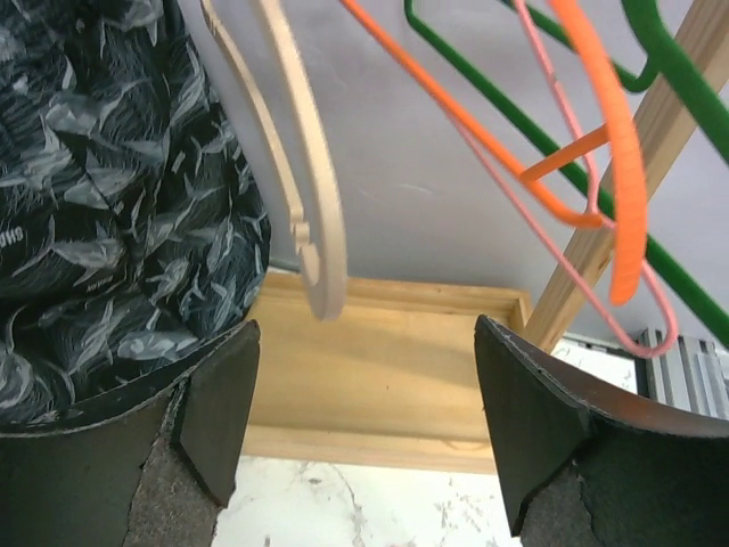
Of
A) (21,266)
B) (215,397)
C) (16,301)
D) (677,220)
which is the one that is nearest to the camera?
(215,397)

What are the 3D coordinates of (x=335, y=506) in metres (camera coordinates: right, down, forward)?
(-0.038, 0.247, 0.474)

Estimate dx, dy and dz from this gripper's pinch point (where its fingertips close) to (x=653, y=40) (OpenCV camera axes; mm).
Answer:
(134, -129, 58)

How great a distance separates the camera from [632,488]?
0.06 meters

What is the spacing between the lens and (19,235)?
27.3cm

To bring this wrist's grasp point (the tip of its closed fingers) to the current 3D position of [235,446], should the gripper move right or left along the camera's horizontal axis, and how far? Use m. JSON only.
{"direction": "left", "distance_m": 0.035}

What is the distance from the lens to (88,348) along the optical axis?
1.333ft

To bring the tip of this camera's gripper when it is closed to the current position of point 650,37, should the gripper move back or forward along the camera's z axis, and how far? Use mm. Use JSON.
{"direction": "forward", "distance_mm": 58}

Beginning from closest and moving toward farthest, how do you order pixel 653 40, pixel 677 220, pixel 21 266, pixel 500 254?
pixel 653 40, pixel 21 266, pixel 677 220, pixel 500 254

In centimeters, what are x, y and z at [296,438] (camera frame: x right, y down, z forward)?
(-7.9, 17.3, 47.3)

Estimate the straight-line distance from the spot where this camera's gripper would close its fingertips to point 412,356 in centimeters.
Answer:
45.7

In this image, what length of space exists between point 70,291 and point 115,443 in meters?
0.35

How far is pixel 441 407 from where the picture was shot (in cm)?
54.8

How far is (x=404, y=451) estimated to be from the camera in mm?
471

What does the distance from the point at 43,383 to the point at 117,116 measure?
22.0 cm

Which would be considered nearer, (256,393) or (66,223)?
(66,223)

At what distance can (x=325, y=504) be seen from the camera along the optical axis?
47.5cm

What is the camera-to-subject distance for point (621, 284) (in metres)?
0.18

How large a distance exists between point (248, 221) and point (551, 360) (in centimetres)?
58.8

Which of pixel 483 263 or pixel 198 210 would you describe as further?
pixel 483 263

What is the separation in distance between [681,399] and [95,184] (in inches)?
27.35

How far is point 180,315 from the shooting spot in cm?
55.0

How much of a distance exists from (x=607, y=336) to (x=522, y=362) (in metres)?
0.63

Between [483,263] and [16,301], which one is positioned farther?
[483,263]

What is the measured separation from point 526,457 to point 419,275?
595mm

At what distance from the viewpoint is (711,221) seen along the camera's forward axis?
0.51 meters

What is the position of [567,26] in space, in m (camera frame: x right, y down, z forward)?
(0.071, -0.090, 0.160)
